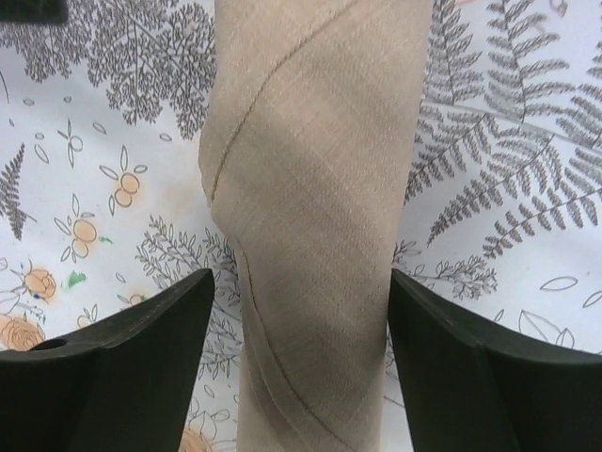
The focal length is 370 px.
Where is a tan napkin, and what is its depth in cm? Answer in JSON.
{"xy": [308, 138], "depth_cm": 10.3}
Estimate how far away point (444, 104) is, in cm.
13.4
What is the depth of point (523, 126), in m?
0.130
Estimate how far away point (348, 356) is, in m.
0.123
